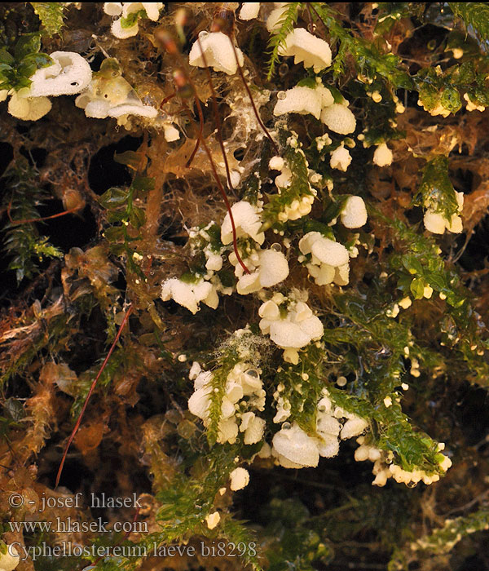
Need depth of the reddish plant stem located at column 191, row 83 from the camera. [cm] The camera depth at the reddish plant stem located at column 191, row 83 is 6.7 centimeters.
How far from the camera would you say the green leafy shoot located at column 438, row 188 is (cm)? The green leafy shoot located at column 438, row 188 has a depth from the camera of 7.4 centimeters.
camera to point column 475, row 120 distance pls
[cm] Point column 475, row 120 sits 7.8 centimeters from the camera.
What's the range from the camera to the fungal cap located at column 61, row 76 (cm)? The distance between the lens and the fungal cap located at column 61, row 76 is 6.8 centimeters.
